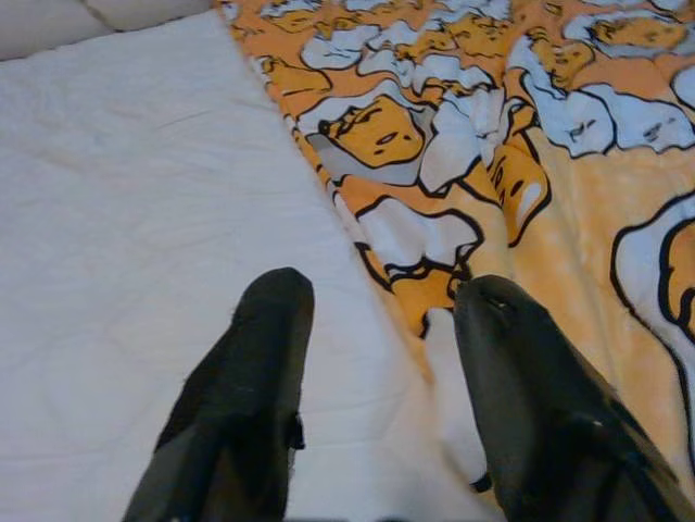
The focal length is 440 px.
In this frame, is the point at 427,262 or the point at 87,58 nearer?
the point at 427,262

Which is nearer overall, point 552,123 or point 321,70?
point 552,123

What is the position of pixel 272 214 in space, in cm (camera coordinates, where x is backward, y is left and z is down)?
(-42.9, 7.7, -4.8)

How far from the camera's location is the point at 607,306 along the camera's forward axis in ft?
0.954

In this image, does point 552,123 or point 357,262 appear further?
point 552,123

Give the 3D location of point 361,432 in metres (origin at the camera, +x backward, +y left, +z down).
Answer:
(-0.272, -0.005, 0.102)

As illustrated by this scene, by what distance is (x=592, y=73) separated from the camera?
537 millimetres

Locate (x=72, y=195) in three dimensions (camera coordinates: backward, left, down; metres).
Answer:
(-0.493, 0.313, -0.078)

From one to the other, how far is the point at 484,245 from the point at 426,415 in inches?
4.57

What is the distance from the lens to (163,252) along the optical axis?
1.326ft

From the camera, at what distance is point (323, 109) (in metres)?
0.543

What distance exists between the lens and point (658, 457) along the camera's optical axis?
6.1 cm

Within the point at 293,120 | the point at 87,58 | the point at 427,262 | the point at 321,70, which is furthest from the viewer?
the point at 87,58

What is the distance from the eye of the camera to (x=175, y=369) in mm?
313

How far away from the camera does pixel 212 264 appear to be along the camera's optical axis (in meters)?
0.386

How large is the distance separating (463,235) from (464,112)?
0.729 ft

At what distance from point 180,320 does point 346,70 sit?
446 millimetres

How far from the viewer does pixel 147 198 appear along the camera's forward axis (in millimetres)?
471

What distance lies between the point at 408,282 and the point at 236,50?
0.645 metres

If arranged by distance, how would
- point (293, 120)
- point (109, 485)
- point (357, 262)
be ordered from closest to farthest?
point (109, 485)
point (357, 262)
point (293, 120)

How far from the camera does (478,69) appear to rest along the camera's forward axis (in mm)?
568

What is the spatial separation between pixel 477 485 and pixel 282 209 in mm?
290

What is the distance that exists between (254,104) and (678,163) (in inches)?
19.26
